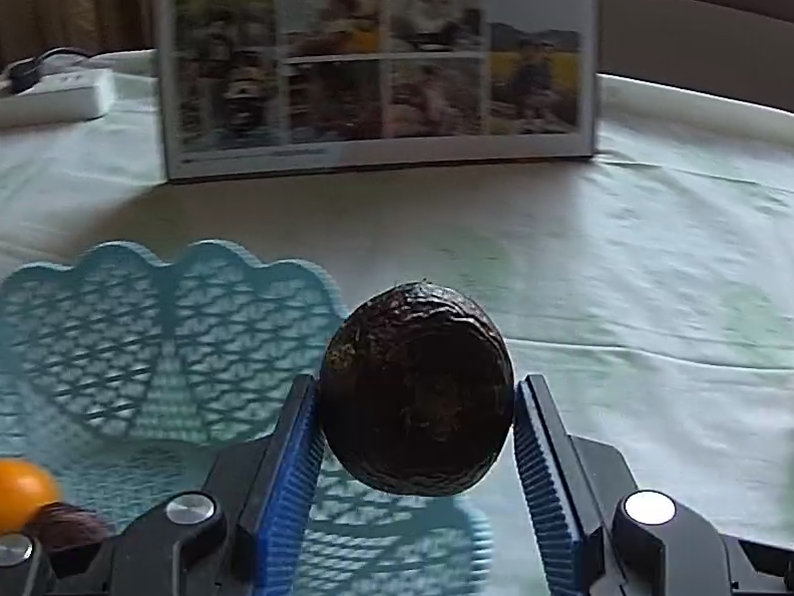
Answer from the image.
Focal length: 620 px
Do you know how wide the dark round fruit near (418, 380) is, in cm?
Around 3.6 centimeters.
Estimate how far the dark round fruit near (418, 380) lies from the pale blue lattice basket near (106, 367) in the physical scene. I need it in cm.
Around 17.4 centimeters.
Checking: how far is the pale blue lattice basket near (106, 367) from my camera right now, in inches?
Around 8.9 inches.
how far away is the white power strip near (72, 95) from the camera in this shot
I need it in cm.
Around 45.1 centimeters.
